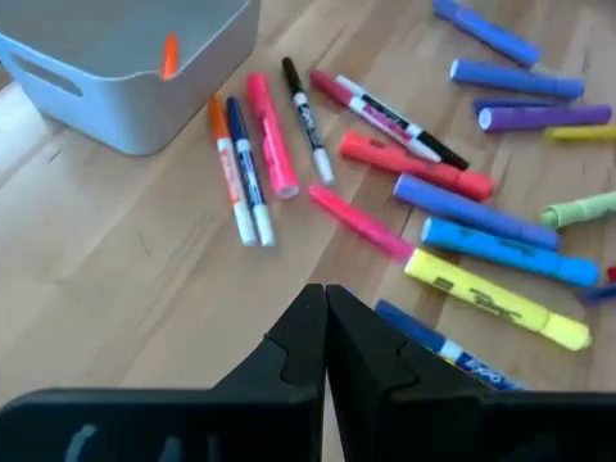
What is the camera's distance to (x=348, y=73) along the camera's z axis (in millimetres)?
385

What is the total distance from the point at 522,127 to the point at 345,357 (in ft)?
1.173

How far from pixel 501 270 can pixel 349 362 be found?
256 millimetres

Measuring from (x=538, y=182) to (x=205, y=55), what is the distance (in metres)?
0.281

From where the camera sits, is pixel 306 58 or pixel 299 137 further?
pixel 306 58

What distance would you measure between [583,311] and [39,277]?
0.363m

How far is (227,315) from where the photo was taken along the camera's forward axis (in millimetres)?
260

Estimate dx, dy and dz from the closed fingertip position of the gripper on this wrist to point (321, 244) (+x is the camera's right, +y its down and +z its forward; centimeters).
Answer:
(0.3, -1.1, 18.4)

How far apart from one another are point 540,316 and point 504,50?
0.281 meters

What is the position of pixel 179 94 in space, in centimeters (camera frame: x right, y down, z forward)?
(-9.3, -9.8, 29.5)

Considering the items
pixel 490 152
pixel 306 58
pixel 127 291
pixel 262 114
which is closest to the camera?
pixel 127 291

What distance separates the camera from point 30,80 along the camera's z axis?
10.98 inches

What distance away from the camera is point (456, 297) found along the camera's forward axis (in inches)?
11.23

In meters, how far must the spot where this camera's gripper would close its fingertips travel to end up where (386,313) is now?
0.168

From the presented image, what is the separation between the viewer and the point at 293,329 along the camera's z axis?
0.078 meters

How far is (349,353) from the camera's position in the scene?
0.256 ft

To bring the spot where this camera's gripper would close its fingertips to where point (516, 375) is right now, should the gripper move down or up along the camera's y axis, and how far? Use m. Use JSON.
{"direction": "down", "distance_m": 0.070}

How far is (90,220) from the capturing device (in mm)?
281

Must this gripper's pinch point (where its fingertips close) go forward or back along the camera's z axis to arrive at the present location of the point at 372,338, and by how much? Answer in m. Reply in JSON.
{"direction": "back", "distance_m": 0.034}

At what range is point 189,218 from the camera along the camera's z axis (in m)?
0.291

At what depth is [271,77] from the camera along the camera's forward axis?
37.1cm

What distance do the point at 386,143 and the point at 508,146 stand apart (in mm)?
108

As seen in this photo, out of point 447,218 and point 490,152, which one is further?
point 490,152

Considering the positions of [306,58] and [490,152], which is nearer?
[490,152]

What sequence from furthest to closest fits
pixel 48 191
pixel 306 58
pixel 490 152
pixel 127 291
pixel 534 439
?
pixel 306 58
pixel 490 152
pixel 48 191
pixel 127 291
pixel 534 439

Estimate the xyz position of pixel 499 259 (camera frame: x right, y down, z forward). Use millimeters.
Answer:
(133, 20, 292)

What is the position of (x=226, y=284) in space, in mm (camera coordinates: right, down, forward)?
(-54, 35, 270)
